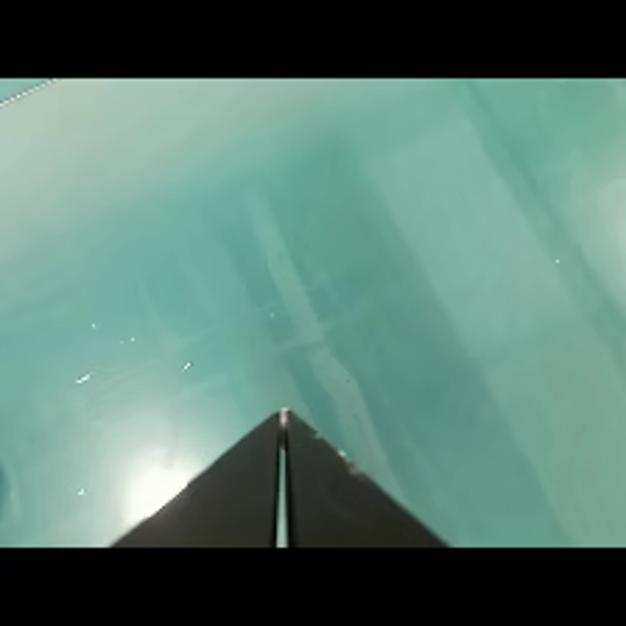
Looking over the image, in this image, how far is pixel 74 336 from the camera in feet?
1.629

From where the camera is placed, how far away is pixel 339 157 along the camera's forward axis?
52.8 cm

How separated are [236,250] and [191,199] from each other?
0.180 ft

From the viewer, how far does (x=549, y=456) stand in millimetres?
467

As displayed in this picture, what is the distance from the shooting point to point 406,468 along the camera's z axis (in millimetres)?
469

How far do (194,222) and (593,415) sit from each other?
324 mm

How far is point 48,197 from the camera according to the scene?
1.720ft

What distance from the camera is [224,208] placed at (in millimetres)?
519

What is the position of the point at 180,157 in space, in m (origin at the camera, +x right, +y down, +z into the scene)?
(-0.088, -0.131, 0.530)

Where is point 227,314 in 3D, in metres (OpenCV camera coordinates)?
(-0.047, -0.007, 0.498)

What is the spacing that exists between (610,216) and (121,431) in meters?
0.397

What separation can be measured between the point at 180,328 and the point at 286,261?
94 mm

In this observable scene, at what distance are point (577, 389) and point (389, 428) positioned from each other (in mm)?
136

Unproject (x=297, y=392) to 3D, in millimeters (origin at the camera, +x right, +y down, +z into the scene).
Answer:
(4, 49, 483)

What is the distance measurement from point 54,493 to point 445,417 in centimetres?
28.0

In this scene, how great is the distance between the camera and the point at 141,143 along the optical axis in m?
0.534

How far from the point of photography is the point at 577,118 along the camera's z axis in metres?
0.528

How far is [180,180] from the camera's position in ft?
1.724
